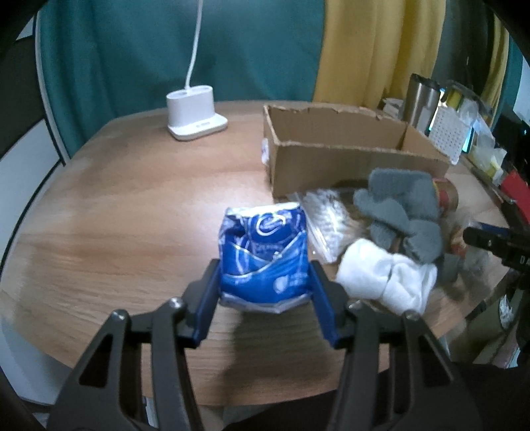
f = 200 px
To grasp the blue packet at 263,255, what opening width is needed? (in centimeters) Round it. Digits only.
5
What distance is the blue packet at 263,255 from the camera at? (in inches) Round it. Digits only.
4
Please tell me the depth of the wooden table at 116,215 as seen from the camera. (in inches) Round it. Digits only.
8
